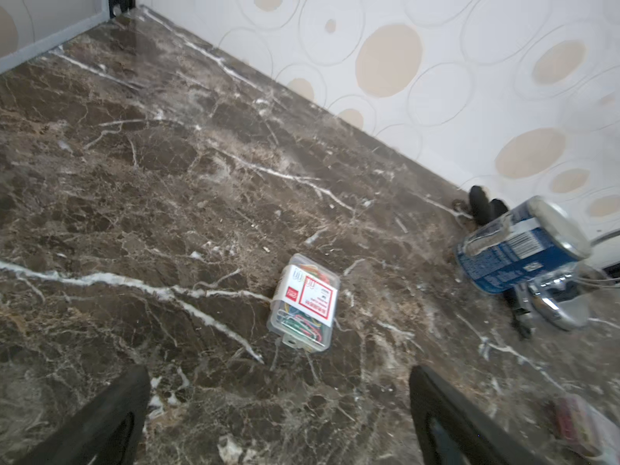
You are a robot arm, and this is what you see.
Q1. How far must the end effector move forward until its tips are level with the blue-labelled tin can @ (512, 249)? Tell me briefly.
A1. It's 22.1 cm.

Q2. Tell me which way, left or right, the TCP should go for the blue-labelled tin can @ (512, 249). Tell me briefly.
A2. Easy: right.

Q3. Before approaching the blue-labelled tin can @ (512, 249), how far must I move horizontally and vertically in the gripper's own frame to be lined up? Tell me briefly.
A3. Move 29.8 cm to the right and 7.9 cm down.

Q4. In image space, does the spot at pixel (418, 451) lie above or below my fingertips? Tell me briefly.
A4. In the 2D image, the spot at pixel (418, 451) is below the fingertips.

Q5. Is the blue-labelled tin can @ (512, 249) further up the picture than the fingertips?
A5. Yes.

